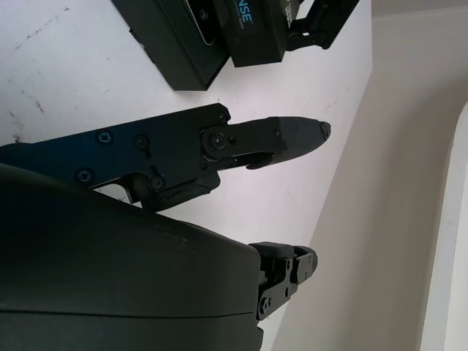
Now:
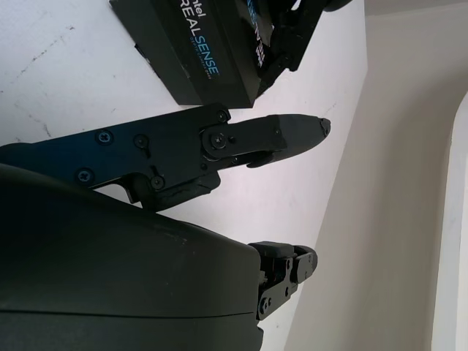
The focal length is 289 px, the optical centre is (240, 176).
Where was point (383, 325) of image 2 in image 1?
[376, 324]
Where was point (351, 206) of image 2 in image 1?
[349, 206]
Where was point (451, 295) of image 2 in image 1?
[444, 297]
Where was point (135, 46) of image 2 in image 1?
[130, 30]
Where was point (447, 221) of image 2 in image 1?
[444, 223]
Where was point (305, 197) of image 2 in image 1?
[301, 193]
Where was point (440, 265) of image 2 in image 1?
[435, 266]
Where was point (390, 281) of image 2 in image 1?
[385, 282]
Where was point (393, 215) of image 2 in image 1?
[391, 216]
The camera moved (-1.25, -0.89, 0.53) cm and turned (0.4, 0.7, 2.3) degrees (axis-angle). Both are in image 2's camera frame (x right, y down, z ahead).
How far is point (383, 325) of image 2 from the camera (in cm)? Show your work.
Match in image 1: (376, 324)
Lens distortion: small
Corrected for the turn = (376, 324) rotated by (-0.4, -0.7, -2.3) degrees = (378, 320)
Parallax in x = 378 − 383 = -5 px, too small to triangulate
Estimated depth ≈ 83.6 cm
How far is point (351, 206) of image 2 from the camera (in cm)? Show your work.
Match in image 1: (349, 206)
Lens distortion: small
Corrected for the turn = (349, 206) rotated by (-0.4, -0.7, -2.3) degrees = (346, 204)
Parallax in x = 346 − 351 = -5 px, too small to triangulate
Estimated depth ≈ 102.0 cm
